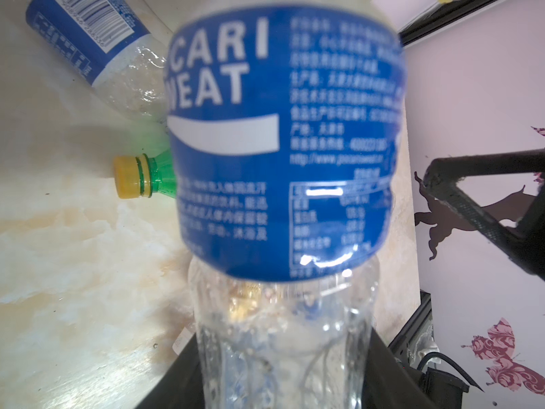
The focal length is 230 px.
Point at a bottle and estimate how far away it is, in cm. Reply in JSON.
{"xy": [96, 33], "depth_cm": 14.3}
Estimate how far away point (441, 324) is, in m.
0.693
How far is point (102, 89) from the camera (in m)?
0.173
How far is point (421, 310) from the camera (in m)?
0.650
